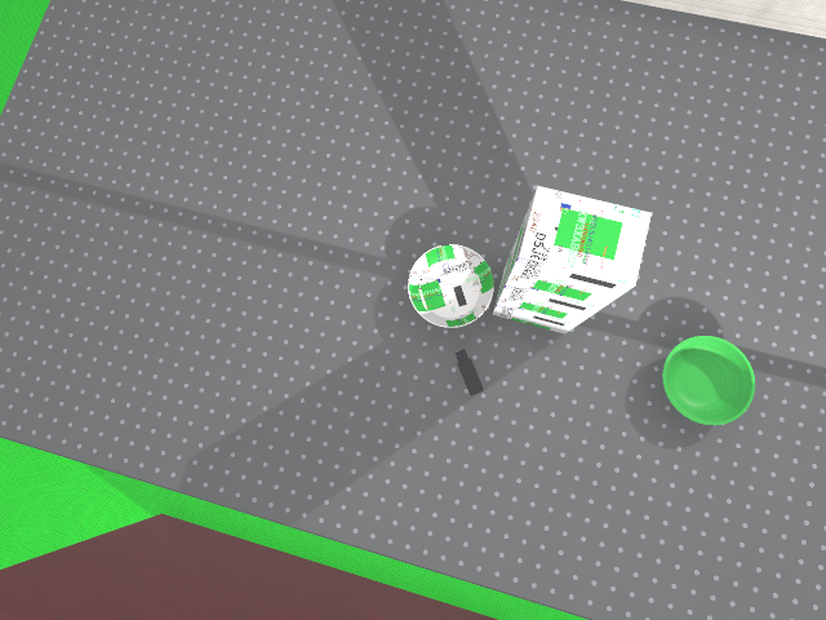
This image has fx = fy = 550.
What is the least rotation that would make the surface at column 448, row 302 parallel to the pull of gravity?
About 90 deg
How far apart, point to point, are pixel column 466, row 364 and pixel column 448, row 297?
About 3.2 inches
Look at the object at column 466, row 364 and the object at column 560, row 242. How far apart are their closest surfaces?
About 2.0 inches
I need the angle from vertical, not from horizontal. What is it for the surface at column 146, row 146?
About 90 deg
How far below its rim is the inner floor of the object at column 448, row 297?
About 0.9 inches
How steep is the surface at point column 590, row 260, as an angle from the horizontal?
About 0 deg
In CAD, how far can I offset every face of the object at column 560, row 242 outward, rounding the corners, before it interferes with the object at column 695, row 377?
About 4.1 inches
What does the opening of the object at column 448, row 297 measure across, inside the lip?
About 3.7 inches
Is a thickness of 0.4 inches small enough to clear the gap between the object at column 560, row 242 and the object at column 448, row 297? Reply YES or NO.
NO
